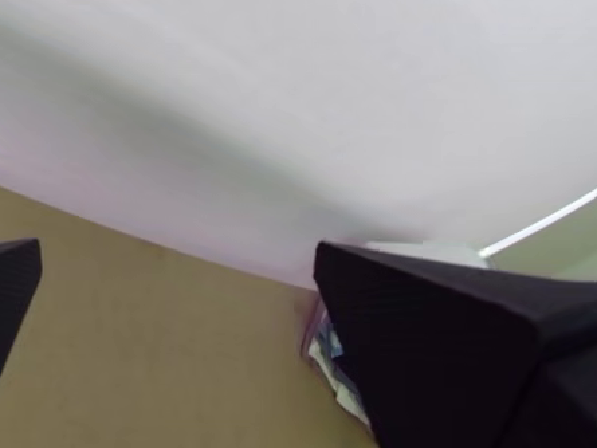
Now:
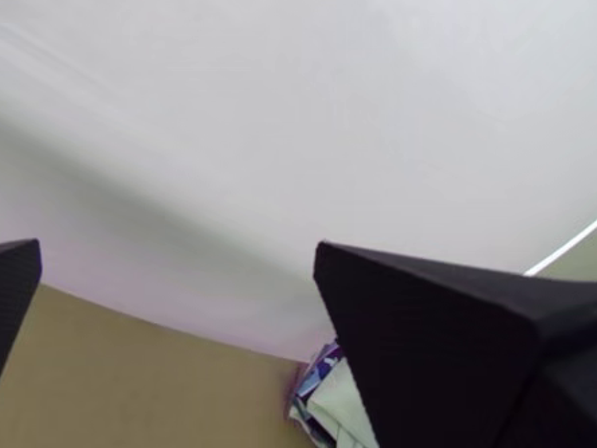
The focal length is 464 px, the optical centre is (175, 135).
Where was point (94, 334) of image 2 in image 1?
[95, 260]
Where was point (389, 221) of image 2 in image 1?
[428, 145]
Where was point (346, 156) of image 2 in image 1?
[391, 63]
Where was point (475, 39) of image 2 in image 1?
out of view
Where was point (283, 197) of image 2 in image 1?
[316, 107]
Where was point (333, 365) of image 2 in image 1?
hidden
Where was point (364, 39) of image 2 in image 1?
out of view
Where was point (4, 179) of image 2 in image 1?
out of view
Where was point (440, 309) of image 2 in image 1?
on the gripper
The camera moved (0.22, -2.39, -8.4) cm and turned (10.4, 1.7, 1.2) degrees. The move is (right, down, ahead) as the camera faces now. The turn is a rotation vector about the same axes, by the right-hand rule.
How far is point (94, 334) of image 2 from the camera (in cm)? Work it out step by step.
Match in image 1: (95, 260)
Lens distortion: too large to triangulate
Depth ≈ 56.5 cm
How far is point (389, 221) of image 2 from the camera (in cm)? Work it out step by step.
Match in image 1: (428, 145)
Lens distortion: too large to triangulate
Depth ≈ 66.0 cm
